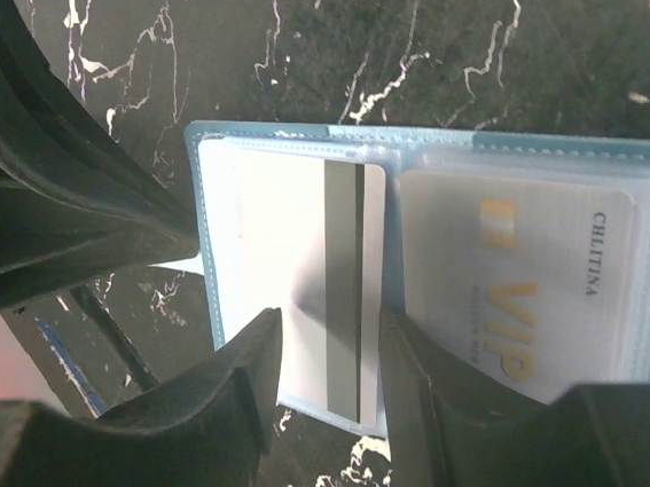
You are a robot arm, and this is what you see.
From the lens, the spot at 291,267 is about 161 mm away.
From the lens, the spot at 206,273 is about 187 mm away.
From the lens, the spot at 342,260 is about 148 mm away.
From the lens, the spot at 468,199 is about 119 mm away.
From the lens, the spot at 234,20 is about 159 mm away.
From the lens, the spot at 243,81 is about 165 mm away.
